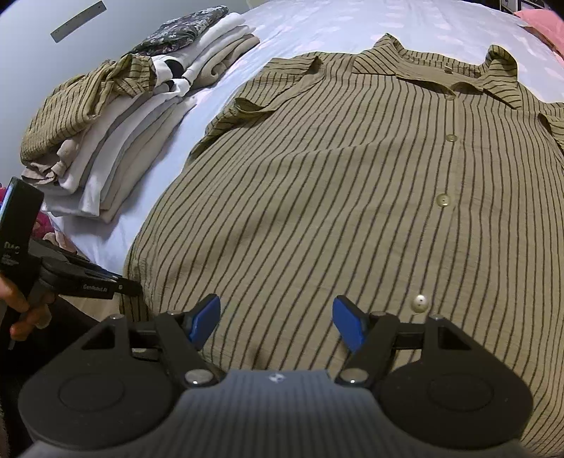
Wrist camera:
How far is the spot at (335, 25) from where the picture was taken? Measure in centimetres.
49.1 centimetres, roughly.
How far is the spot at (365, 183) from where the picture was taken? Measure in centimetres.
22.6 centimetres, roughly.
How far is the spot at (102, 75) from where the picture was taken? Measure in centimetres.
26.7 centimetres, roughly.
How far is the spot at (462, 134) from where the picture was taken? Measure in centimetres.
22.3 centimetres, roughly.
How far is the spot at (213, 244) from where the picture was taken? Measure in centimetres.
24.3 centimetres, roughly.
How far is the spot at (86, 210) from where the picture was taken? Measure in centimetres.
31.4 centimetres, roughly.
